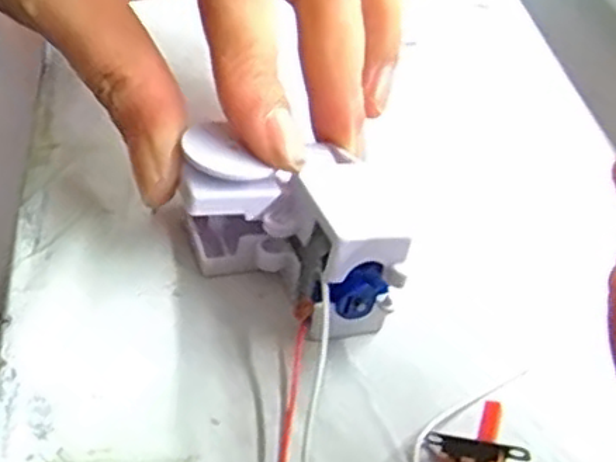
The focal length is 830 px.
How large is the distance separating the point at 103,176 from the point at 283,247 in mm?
58

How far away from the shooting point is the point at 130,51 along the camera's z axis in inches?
7.21

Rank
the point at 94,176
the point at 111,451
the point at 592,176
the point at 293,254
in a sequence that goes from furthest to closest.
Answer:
the point at 592,176 > the point at 94,176 > the point at 293,254 > the point at 111,451

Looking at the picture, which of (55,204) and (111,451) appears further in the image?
(55,204)

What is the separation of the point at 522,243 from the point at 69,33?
0.518 ft

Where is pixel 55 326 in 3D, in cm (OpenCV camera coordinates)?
(-5.3, 2.0, 16.9)

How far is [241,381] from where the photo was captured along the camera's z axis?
0.543ft

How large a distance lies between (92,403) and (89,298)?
0.095 feet

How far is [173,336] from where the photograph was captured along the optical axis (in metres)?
0.172

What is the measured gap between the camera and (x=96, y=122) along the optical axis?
0.221 m

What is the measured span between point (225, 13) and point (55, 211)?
64mm

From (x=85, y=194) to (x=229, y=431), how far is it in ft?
0.254

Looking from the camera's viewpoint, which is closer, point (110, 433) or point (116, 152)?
point (110, 433)

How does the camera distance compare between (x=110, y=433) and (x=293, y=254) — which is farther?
(x=293, y=254)

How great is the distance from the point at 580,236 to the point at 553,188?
19 mm

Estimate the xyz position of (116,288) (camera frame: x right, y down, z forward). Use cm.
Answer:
(-4.3, 1.3, 18.1)

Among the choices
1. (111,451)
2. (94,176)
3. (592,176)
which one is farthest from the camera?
(592,176)

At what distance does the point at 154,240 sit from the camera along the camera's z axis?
193 mm

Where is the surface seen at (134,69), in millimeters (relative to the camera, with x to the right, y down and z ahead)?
(-39, -36, 181)

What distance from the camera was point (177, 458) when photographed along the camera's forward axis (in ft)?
0.491

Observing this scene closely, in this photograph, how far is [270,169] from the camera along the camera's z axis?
17.5 centimetres

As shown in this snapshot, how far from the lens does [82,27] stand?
0.609 feet

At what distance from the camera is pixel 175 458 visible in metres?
0.150
